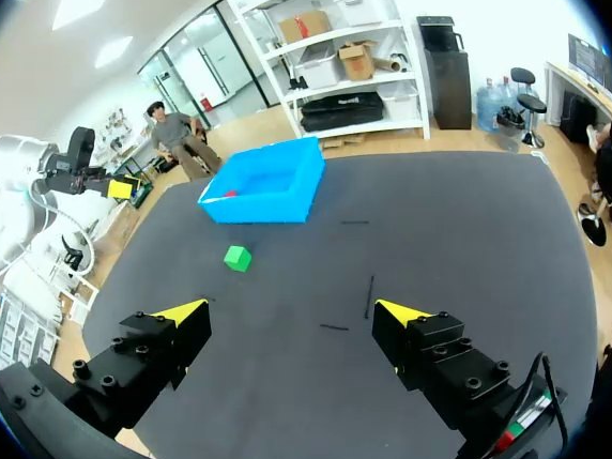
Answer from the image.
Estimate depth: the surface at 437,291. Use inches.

9.1 inches.

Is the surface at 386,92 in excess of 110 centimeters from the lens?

Yes.

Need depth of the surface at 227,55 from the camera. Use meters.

2.710 meters.

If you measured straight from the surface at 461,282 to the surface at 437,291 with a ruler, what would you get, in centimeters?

3.5 centimeters.

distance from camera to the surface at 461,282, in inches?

8.8 inches.

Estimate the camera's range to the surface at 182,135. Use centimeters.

195.1 centimeters.

